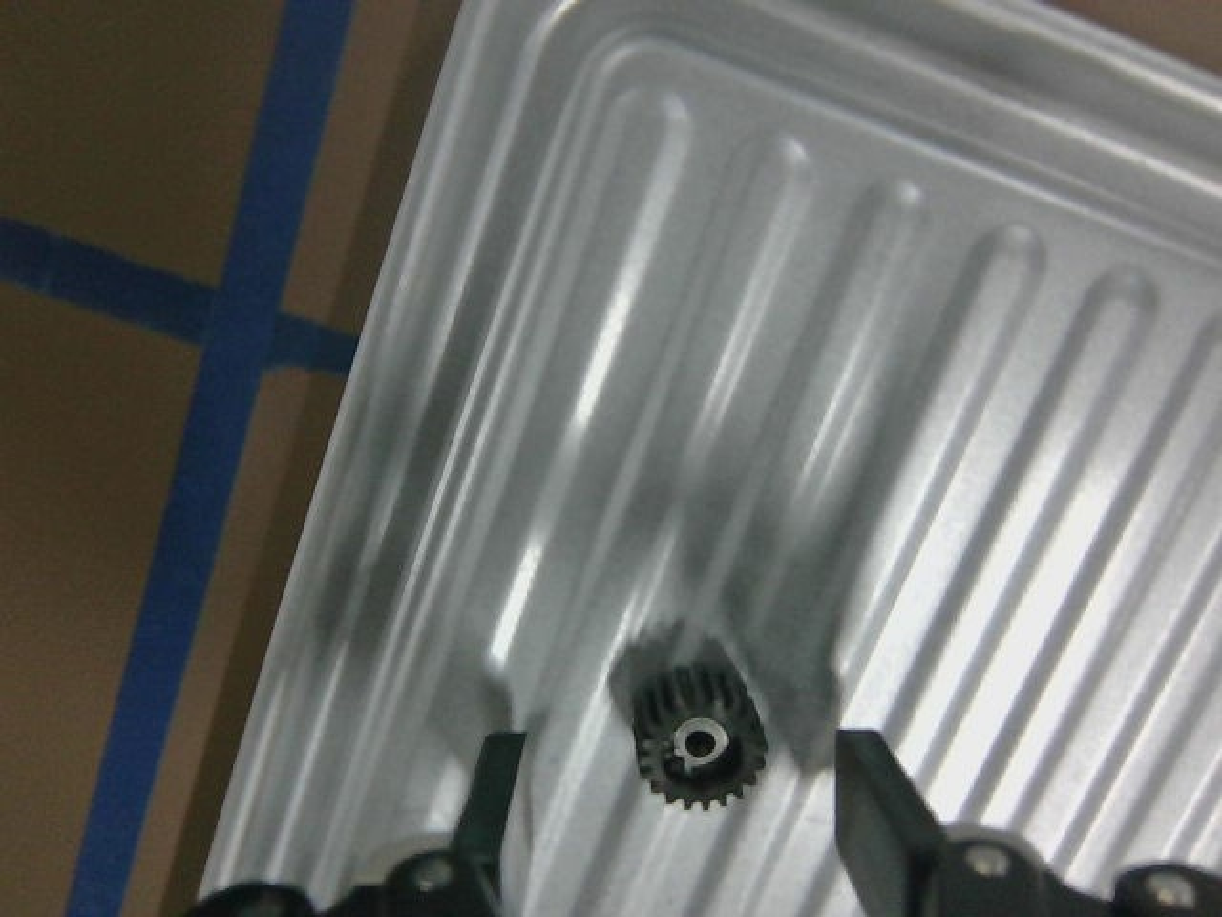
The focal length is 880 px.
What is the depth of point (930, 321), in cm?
14.3
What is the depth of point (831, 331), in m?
0.143
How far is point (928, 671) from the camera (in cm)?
15.6
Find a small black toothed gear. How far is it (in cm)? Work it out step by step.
Pixel: (701, 746)
Edge pixels: (676, 667), (716, 801)
Size in the image = √((716 − 676)² + (801 − 667)²) = 140 px
Physical size ≈ 2.2 cm
Distance from the camera = focal length × physical size / size in the image = 880 × 2.2 / 140 = 13.8 cm
